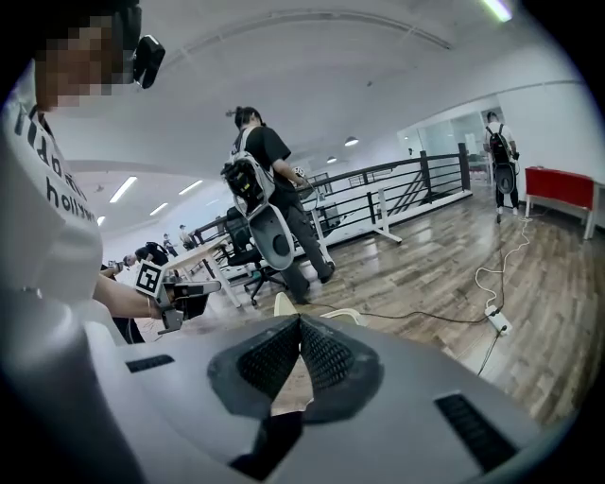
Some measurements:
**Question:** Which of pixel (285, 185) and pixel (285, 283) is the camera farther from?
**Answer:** Pixel (285, 283).

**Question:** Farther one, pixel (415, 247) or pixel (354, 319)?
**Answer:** Pixel (415, 247).

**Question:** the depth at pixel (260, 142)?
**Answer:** About 0.9 m.

